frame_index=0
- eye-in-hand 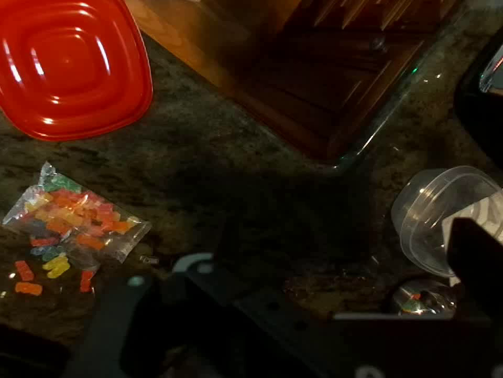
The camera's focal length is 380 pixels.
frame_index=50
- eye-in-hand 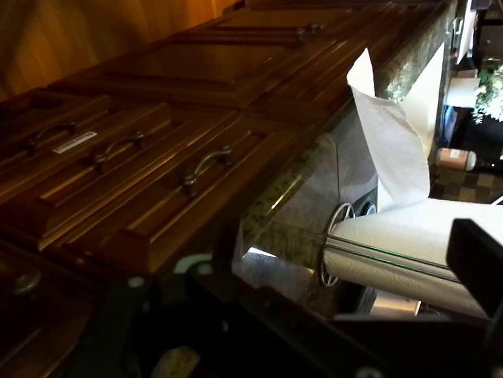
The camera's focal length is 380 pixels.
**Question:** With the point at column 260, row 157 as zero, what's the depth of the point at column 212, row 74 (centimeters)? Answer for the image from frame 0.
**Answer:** 82.0 cm.

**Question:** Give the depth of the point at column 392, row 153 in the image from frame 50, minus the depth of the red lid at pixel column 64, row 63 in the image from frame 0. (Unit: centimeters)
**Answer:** 10.4 cm.

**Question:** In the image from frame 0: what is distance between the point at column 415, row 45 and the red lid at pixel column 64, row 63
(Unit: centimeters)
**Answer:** 49.4 cm.

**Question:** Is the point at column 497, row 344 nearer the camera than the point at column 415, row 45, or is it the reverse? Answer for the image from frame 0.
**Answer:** The point at column 497, row 344.

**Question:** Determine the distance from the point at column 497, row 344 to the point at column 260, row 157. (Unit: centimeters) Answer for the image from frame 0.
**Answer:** 44.3 cm.

